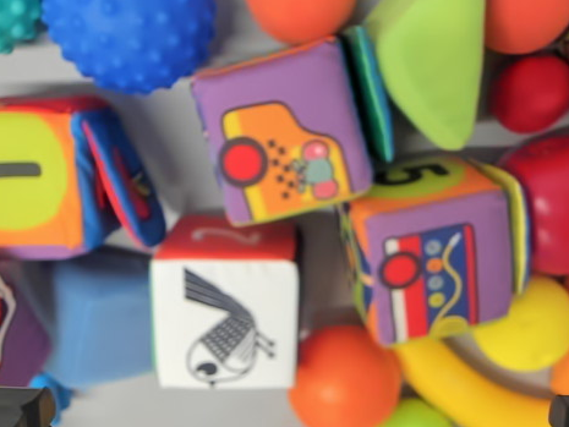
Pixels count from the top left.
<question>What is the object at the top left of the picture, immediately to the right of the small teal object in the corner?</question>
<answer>It is a blue ball covered in small bumps.</answer>
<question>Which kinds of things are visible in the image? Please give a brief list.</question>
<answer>Soft toy cubes, balls and other colourful toy shapes.</answer>
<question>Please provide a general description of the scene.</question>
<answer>A number of colourful toys are spread over a pale surface and viewed from above. Soft cubes with printed or attached designs lie among rounded objects and other shapes in many bright colours. Small dark parts, probably of a gripper, are visible at the lower corners.</answer>
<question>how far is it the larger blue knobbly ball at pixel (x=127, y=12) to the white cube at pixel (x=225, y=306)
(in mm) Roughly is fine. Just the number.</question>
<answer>153</answer>
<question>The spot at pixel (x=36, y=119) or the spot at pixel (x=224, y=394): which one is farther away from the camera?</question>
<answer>spot at pixel (x=224, y=394)</answer>
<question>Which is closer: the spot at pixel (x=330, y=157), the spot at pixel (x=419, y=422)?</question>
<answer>spot at pixel (x=330, y=157)</answer>
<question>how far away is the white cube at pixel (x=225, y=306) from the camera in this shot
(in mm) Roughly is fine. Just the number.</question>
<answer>333</answer>
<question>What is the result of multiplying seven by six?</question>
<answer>Forty-two.</answer>
